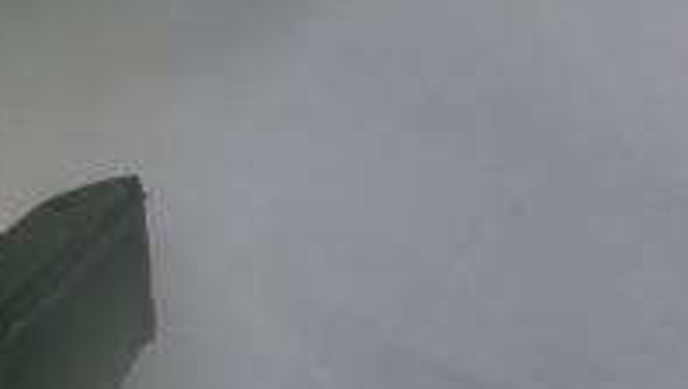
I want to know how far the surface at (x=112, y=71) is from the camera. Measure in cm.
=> 22.0 centimetres from the camera.
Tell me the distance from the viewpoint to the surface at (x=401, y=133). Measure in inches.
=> 7.3 inches.
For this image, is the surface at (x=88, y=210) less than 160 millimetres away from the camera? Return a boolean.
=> True
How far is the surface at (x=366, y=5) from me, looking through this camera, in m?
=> I'd estimate 0.220 metres.
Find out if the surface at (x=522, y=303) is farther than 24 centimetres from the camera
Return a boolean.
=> False
